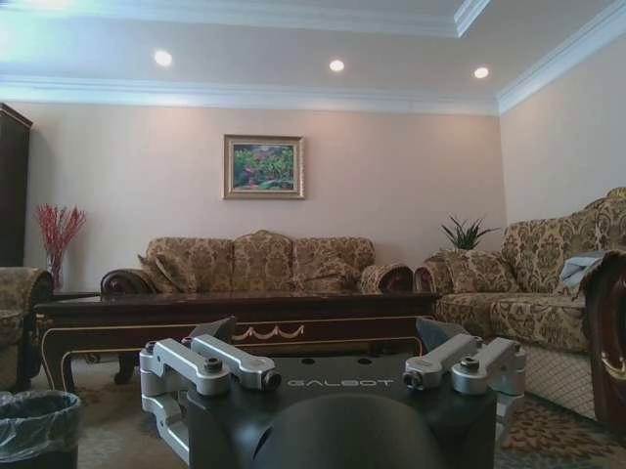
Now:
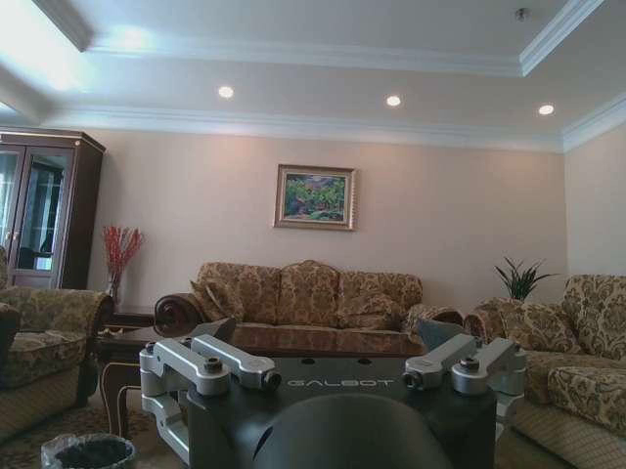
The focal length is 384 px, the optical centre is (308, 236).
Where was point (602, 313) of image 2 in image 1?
[536, 253]
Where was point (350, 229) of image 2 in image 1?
[301, 197]
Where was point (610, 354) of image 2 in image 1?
[544, 289]
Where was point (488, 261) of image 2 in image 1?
[434, 221]
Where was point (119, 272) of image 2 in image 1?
[59, 253]
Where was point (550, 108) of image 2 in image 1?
[485, 71]
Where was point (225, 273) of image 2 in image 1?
[175, 247]
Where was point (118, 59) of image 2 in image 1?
[37, 18]
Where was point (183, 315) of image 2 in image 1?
[131, 288]
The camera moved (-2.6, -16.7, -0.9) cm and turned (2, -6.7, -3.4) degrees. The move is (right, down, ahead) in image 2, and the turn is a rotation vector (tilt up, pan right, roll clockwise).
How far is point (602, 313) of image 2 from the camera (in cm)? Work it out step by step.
Match in image 1: (536, 253)
Lens distortion: small
Corrected for the turn = (536, 253) rotated by (-2, 6.7, 3.4) degrees = (600, 284)
Parallax in y = 284 - 313 = -29 px
Pixels from centre = 284 - 236 = 48 px
Depth = (focal length * move down - pixels from centre * move ahead) / parallax = (384 * (-16.7) - 48 * (-0.9)) / (-29) = (-6412.8 - (-43.2)) / (-29) = -6369.6 / (-29) = 219.6 cm
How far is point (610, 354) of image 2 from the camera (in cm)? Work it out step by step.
Match in image 1: (544, 289)
Lens distortion: small
Corrected for the turn = (544, 289) rotated by (-2, 6.7, 3.4) degrees = (608, 324)
Parallax in y = 324 - 354 = -30 px
Pixels from centre = 324 - 236 = 88 px
Depth = (focal length * move down - pixels from centre * move ahead) / parallax = (384 * (-16.7) - 88 * (-0.9)) / (-30) = (-6412.8 - (-79.2)) / (-30) = -6333.6 / (-30) = 211.1 cm
